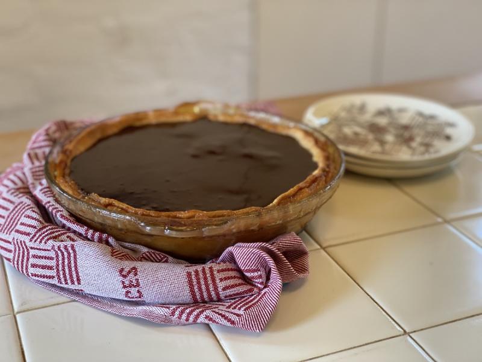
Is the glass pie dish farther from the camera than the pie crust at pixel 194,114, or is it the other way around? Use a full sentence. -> As for the glass pie dish and the pie crust at pixel 194,114, the farther away is the pie crust.
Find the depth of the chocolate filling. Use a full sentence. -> From the lens, the chocolate filling is about 771 mm away.
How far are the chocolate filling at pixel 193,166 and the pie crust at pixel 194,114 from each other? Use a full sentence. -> From the chocolate filling at pixel 193,166 to the pie crust at pixel 194,114 it is 110 mm.
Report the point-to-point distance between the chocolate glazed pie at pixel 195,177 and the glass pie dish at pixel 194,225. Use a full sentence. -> The real-world distance between the chocolate glazed pie at pixel 195,177 and the glass pie dish at pixel 194,225 is approximately 84 mm.
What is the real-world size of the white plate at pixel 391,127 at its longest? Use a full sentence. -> Measured end to end, the white plate at pixel 391,127 is approximately 174 mm.
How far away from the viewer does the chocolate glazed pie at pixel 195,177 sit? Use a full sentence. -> The range from the camera to the chocolate glazed pie at pixel 195,177 is 750 mm.
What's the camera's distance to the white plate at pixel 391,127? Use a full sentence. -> In this image, the depth of the white plate at pixel 391,127 is roughly 924 mm.
